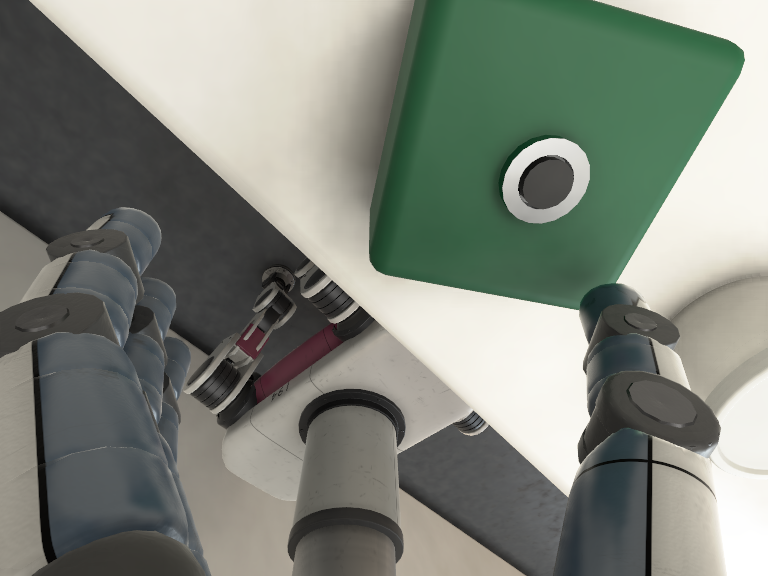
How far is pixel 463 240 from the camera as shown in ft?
0.48

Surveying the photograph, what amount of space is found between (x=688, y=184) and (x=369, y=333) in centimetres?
51.6

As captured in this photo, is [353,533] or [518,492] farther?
[518,492]

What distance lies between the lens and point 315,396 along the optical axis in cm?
72.1

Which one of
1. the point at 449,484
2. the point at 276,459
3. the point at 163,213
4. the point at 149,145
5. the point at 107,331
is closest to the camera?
the point at 107,331

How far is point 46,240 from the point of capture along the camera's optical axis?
1152mm

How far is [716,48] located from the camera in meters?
0.12

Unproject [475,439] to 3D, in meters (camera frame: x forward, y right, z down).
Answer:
(1.639, 0.366, 0.607)

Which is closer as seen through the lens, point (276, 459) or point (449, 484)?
point (276, 459)

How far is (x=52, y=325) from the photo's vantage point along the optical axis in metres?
0.07

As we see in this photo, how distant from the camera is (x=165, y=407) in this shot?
0.379ft

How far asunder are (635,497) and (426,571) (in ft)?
5.83

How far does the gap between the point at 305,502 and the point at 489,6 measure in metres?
0.62

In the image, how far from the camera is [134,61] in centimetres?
16.8

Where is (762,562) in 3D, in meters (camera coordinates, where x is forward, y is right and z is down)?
(0.402, 0.372, 0.270)

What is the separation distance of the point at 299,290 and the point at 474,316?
106.4cm

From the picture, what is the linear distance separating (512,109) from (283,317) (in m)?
0.87

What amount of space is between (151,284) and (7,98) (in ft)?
4.10

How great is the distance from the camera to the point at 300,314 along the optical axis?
1.30m

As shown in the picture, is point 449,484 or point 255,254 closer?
point 255,254

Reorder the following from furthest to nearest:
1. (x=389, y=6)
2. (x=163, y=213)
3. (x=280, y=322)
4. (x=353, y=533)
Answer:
1. (x=163, y=213)
2. (x=280, y=322)
3. (x=353, y=533)
4. (x=389, y=6)

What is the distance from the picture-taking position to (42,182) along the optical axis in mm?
1068

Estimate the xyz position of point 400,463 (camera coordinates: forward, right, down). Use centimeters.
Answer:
(170.8, 6.9, 73.2)
